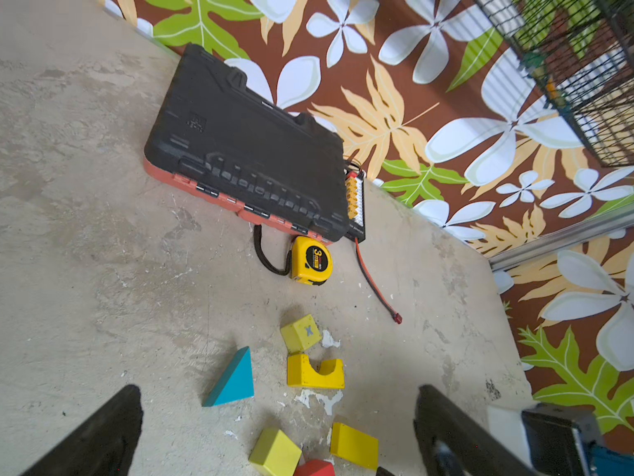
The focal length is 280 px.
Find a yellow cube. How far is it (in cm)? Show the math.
Pixel: (276, 453)
Edges: (255, 446), (297, 466)
Apparent size = √((297 - 255)² + (466 - 446)²) = 47 px
Actual size ≈ 4.0 cm
Distance = focal length × actual size / apparent size = 280 × 4.0 / 47 = 23.8 cm
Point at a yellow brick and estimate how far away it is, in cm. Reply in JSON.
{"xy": [353, 445], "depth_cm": 30.0}
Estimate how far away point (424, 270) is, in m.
0.55
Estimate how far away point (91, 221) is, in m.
0.27
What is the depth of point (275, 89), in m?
0.48
